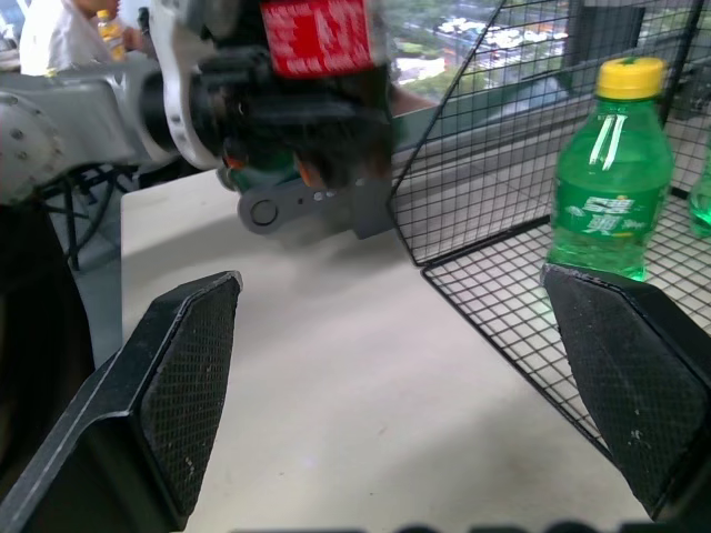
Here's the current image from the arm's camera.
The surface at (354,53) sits 17.6 cm from the camera.
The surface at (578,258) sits 26.5 cm from the camera.
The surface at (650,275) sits 31.1 cm from the camera.
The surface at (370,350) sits 28.9 cm from the camera.
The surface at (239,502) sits 21.7 cm from the camera.
